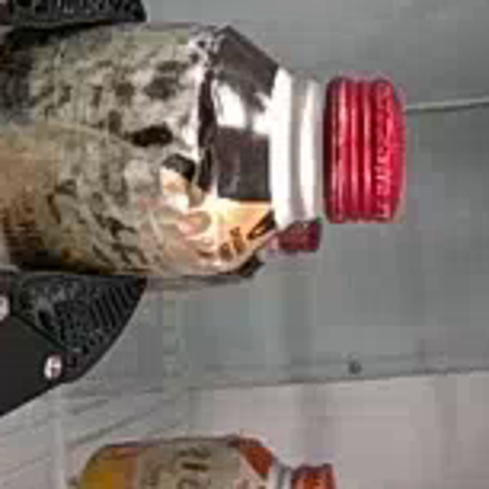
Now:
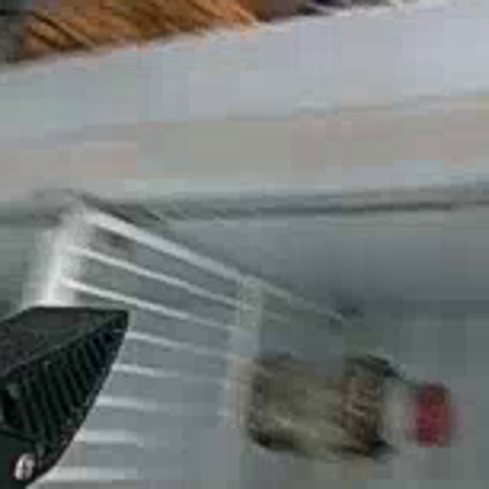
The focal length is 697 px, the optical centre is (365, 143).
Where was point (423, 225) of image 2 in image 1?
out of view
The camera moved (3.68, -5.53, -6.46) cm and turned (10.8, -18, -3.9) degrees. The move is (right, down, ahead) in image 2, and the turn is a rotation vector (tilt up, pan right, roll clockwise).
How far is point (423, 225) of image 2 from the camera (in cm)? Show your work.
Same point in image 1: out of view, so can't triangulate
Depth ≈ 33.5 cm
